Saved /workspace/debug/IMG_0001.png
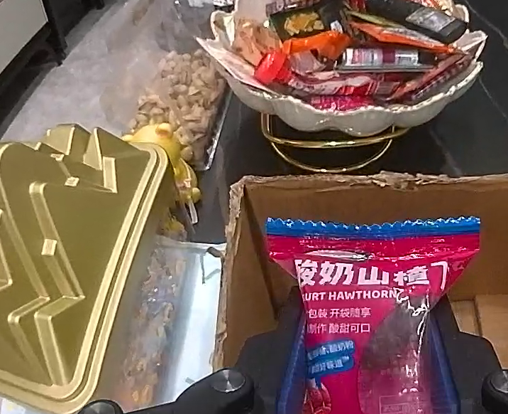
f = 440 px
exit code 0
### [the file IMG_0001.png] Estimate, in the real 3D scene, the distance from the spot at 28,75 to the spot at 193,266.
142.7 centimeters

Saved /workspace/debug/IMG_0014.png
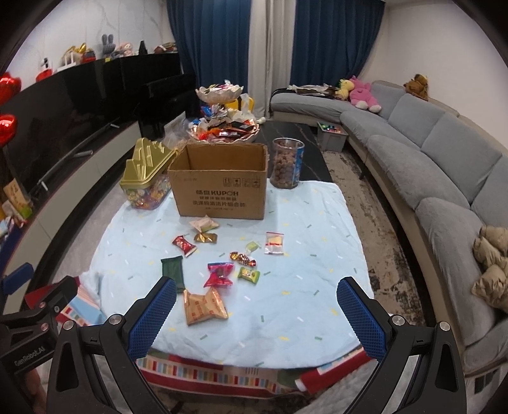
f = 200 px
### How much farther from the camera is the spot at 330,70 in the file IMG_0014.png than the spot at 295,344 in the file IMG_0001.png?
191.5 centimeters

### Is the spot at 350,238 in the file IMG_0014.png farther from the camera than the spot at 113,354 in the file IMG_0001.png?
Yes

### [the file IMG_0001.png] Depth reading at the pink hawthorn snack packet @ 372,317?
9.6 centimeters

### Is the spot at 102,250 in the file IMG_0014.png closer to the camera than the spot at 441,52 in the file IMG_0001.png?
No

